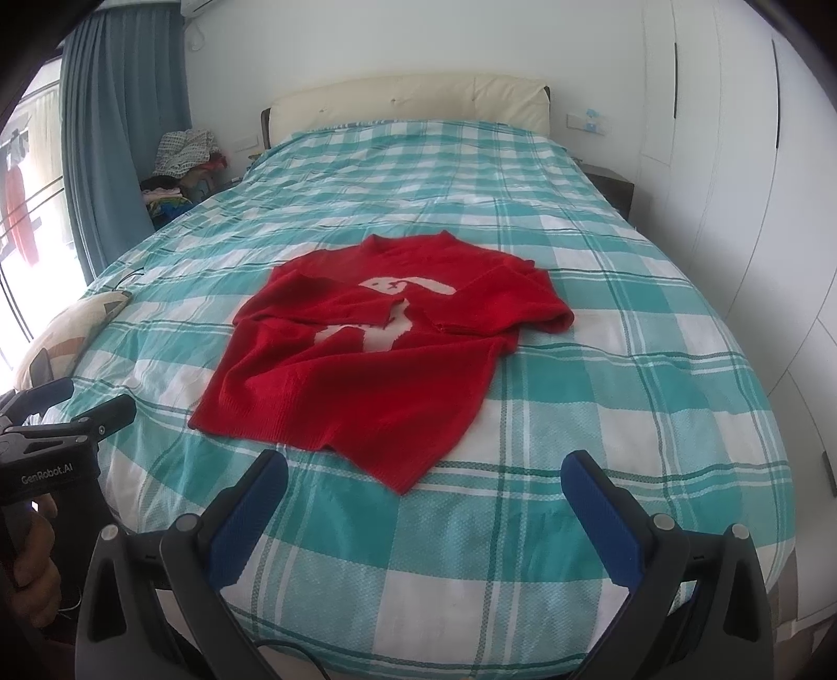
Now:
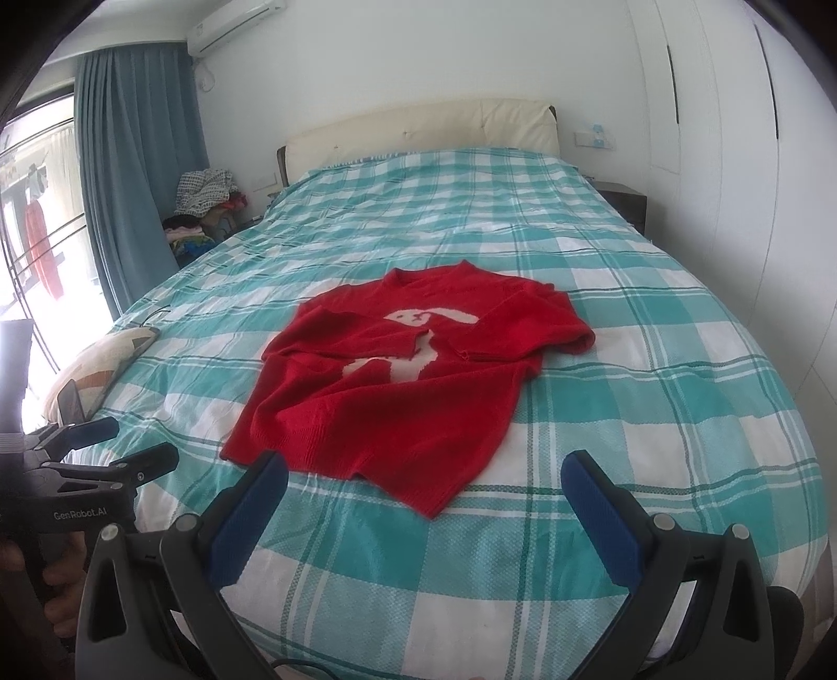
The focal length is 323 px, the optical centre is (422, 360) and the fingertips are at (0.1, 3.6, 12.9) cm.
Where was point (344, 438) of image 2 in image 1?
[314, 407]
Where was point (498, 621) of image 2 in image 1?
[467, 601]
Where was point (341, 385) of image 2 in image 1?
[312, 352]
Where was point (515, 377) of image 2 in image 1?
[491, 352]
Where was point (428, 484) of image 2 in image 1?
[399, 458]
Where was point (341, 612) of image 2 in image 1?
[310, 589]
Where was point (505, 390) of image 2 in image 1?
[480, 365]
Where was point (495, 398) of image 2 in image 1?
[469, 373]
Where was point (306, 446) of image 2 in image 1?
[276, 415]
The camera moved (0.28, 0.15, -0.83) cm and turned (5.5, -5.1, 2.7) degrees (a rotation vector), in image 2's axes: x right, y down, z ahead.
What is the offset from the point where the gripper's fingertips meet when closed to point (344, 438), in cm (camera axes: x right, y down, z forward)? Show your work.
Match in image 1: (314, 407)
Lens distortion: small
Corrected for the turn = (314, 407) rotated by (-5.5, 5.1, -2.7) degrees = (346, 442)
Disparity in y = 442 - 438 = 4 px, too small to triangulate
Depth by eye ≈ 29.9 cm
Right of the camera ≈ -7.5 cm
Down from the camera ≈ 7.5 cm
From the fingertips = (right, down, depth) - fingertips = (-7.5, 7.5, 29.9) - (0.1, 3.6, 12.9) = (-7.6, 3.9, 17.0) cm
If I closed now, would that point be between the fingertips? no
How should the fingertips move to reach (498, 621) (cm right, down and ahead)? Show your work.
Match in image 1: (467, 601)
Lens distortion: too large to triangulate
Depth by eye ≈ 17.3 cm
Right of the camera ≈ 5.6 cm
Down from the camera ≈ 19.1 cm
From the fingertips = (right, down, depth) - fingertips = (5.6, 19.1, 17.3) - (0.1, 3.6, 12.9) = (5.5, 15.5, 4.4) cm
If I closed now, would that point be between the fingertips? no
